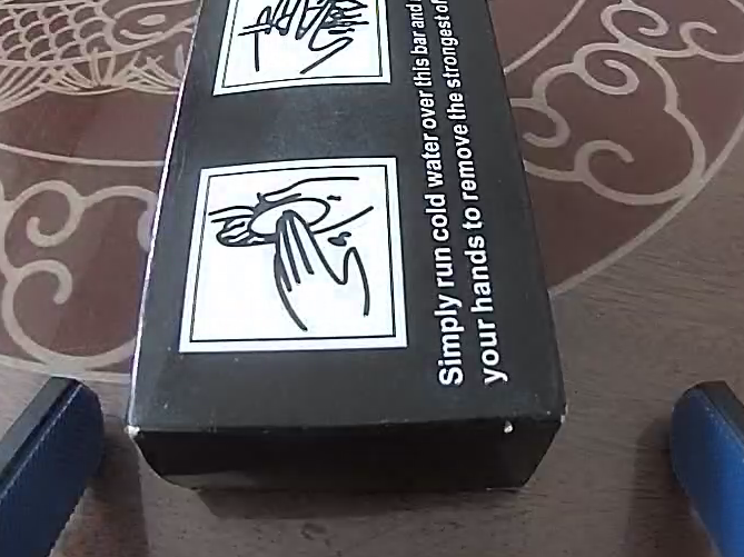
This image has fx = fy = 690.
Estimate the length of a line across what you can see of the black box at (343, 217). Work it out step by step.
True size ≈ 5.4 cm
Endpoints: (157, 217), (531, 217)
Size in pixels = 531 - 157 = 374 px
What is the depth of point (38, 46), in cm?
16.9
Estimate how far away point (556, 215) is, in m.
0.136
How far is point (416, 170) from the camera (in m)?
0.101
